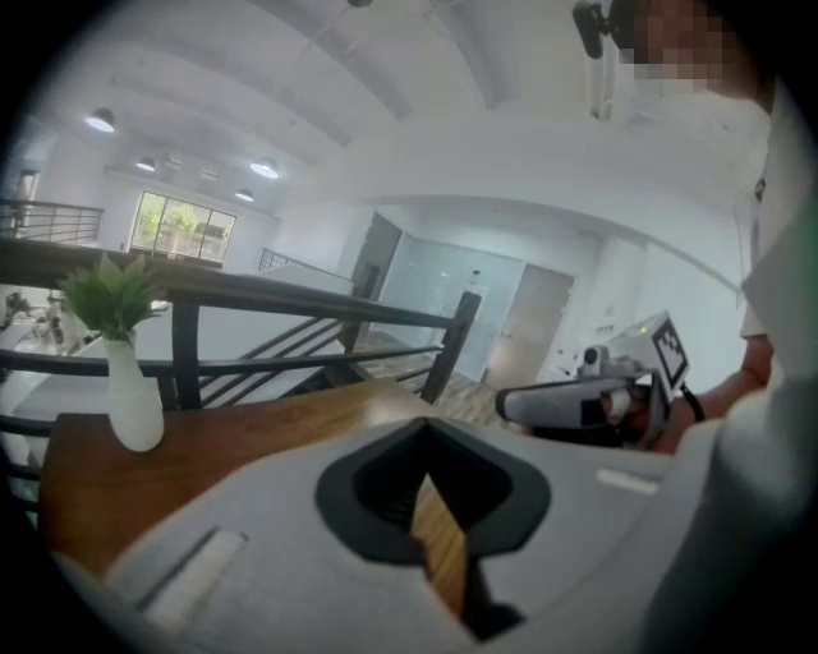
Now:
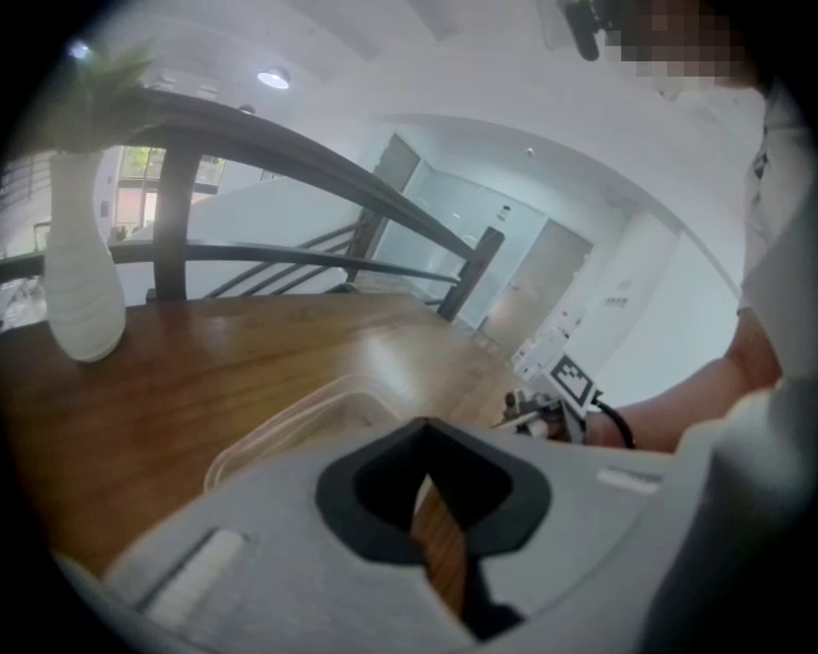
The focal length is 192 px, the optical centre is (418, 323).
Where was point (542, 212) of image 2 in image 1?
[520, 259]
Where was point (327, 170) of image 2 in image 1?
[297, 304]
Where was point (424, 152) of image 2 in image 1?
[405, 225]
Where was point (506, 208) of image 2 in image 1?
[476, 273]
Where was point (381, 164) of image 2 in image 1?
[367, 241]
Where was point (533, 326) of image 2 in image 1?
[534, 369]
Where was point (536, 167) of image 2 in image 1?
[505, 220]
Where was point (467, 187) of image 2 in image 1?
[447, 250]
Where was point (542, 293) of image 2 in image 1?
[536, 335]
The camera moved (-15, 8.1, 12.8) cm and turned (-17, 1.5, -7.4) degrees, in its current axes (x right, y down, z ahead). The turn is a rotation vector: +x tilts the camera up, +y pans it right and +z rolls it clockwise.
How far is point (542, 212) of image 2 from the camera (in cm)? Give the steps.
In image 1: (520, 259)
Lens distortion: too large to triangulate
Depth by eye ≈ 286.4 cm
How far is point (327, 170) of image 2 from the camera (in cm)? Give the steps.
In image 1: (297, 304)
Lens distortion: too large to triangulate
Depth by eye ≈ 32.3 cm
